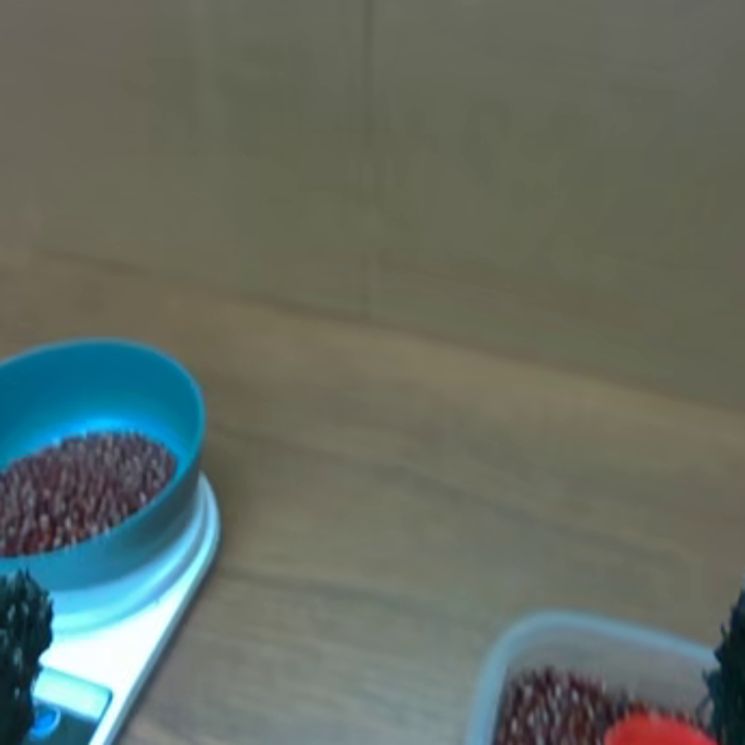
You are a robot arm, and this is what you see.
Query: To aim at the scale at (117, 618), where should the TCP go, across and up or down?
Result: 6.2 in to the left, 9.0 in down
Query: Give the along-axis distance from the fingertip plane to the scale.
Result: roughly 9.0 in
